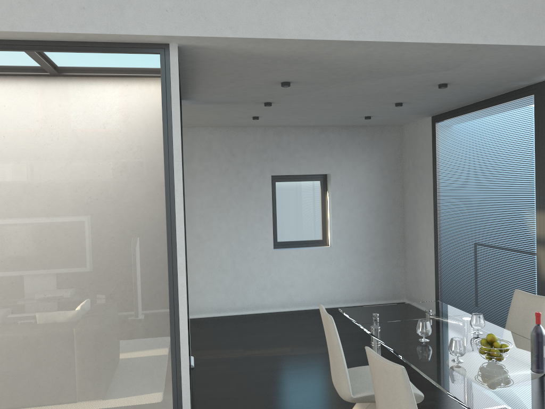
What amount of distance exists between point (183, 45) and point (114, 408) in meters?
2.31

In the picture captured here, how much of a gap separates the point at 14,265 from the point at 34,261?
11cm

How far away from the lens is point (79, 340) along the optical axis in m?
2.89

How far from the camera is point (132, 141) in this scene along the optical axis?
9.56 ft

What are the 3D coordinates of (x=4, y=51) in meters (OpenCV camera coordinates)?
(-1.58, -0.90, 2.77)

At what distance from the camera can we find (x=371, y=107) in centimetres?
546

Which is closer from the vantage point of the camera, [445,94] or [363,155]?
[445,94]

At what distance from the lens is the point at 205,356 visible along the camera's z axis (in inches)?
202

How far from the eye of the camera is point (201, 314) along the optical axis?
673 centimetres

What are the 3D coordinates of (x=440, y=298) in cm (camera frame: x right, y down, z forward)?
(222, 124, 625)

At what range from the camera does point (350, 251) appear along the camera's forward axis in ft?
23.3

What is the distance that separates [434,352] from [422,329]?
0.21 m

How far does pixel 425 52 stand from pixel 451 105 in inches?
96.3

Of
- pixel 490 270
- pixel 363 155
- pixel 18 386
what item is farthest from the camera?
pixel 363 155

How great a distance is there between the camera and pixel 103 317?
9.53 ft

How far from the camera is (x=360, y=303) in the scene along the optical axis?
23.5ft

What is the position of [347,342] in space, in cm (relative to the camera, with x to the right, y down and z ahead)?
(86, 159, 543)

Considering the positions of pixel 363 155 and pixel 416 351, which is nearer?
pixel 416 351

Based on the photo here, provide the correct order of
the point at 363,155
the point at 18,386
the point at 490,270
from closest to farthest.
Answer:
the point at 18,386 < the point at 490,270 < the point at 363,155

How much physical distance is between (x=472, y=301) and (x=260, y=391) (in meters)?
2.85

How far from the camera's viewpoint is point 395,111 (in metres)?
5.82

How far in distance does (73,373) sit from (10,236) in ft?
3.00
